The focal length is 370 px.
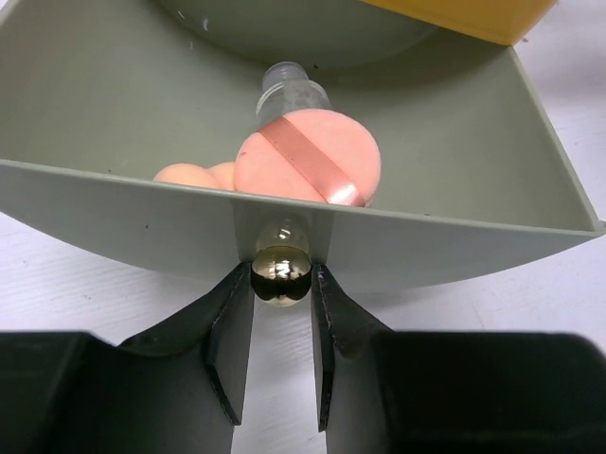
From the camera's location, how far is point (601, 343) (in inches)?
9.95

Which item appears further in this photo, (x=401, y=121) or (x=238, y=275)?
(x=401, y=121)

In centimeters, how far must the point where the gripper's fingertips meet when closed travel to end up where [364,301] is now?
11.0

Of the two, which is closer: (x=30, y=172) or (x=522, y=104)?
(x=30, y=172)

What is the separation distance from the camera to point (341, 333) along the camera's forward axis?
78 millimetres

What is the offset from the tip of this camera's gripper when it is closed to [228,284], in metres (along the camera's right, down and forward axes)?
(-0.016, 0.000, -0.032)

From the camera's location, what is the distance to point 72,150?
0.162 metres

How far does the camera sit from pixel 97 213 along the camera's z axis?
11.4 centimetres

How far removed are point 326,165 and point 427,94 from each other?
0.124 metres

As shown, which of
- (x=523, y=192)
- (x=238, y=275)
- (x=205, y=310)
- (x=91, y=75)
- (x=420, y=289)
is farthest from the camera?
(x=420, y=289)

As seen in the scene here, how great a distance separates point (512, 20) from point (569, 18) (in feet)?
0.945

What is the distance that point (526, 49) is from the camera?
1.117ft

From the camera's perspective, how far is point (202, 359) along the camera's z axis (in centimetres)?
6.9

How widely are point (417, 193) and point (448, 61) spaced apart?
7.6cm

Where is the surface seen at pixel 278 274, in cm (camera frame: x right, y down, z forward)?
(-0.5, 1.4, 12.1)

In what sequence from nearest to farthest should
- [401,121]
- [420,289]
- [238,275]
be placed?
[238,275] < [401,121] < [420,289]

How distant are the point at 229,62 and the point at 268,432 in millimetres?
217

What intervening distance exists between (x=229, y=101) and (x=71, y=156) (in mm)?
93

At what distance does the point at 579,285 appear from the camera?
266 millimetres

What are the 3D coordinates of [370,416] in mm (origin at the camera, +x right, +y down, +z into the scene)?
(9, 22, 44)

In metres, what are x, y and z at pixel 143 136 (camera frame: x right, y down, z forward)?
(-0.081, -0.050, 0.197)

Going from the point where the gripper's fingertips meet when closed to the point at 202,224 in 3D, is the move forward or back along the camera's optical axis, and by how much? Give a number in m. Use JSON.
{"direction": "back", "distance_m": 0.033}

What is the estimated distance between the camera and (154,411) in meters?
0.055

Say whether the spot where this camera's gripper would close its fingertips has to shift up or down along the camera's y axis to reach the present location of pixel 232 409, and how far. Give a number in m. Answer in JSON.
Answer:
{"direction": "down", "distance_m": 0.031}

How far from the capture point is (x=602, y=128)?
0.319 metres

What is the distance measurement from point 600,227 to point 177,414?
143 mm

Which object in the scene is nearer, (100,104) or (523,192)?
(523,192)
